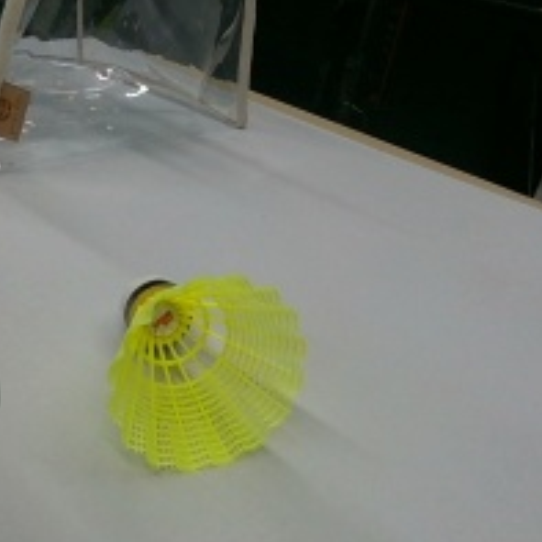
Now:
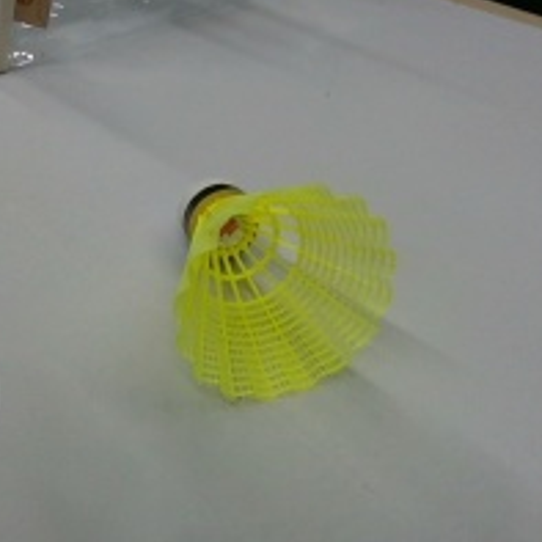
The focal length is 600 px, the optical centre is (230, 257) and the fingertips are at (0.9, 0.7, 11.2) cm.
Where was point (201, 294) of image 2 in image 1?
[135, 370]
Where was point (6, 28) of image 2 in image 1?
out of view
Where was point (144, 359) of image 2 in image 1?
[77, 430]
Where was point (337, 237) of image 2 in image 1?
[257, 328]
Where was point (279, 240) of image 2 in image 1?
[208, 331]
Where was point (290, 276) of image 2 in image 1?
[216, 364]
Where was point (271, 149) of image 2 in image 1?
[208, 257]
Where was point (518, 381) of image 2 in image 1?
[417, 464]
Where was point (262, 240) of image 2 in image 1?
[194, 332]
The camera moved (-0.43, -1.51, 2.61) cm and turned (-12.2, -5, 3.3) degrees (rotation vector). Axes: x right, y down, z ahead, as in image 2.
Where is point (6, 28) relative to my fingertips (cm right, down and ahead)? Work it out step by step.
Match in image 1: out of view, so can't triangulate
Depth by eye ≈ 30.7 cm
Right of the camera = (x − centre x) × depth / focal length = (6 − 230) × 30.7 / 600 = -11.5 cm
Down from the camera = (y − centre y) × depth / focal length = (28 − 257) × 30.7 / 600 = -11.7 cm
From the fingertips = (right, down, depth) − fingertips = (-11.5, -11.7, 30.7) − (0.9, 0.7, 11.2) = (-12.4, -12.4, 19.5) cm
Is that point where the fingertips would close? no
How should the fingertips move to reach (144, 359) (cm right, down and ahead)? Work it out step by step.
Match in image 1: (77, 430)
Lens distortion: small
Without the rotation = (77, 430) rotated by (12.2, 5, -3.3) degrees = (143, 302)
Shift in y = 302 − 359 = -57 px
Pixels from centre = 302 − 257 = 45 px
Depth = (focal length × move down − pixels from centre × move ahead) / shift = (600 × (-1.51) − 45 × 2.61) / (-57) = (-906 − 117.45) / (-57) = -1023.45 / (-57) = 18.0 cm
Right of the camera = (x − centre x) × depth / focal length = (144 − 230) × 18.0 / 600 = -2.6 cm
Down from the camera = (y − centre y) × depth / focal length = (359 − 257) × 18.0 / 600 = 3.1 cm
From the fingertips = (right, down, depth) − fingertips = (-2.6, 3.1, 18.0) − (0.9, 0.7, 11.2) = (-3.5, 2.4, 6.8) cm
Is that point where the fingertips would close? no
